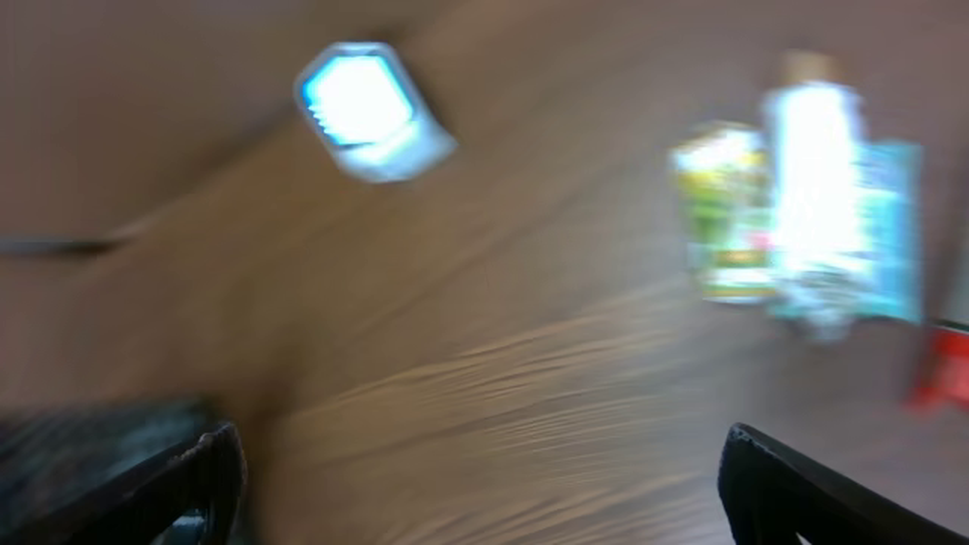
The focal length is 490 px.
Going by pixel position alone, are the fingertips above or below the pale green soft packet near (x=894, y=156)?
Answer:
below
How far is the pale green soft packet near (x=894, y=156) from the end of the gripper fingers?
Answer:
43.3 cm
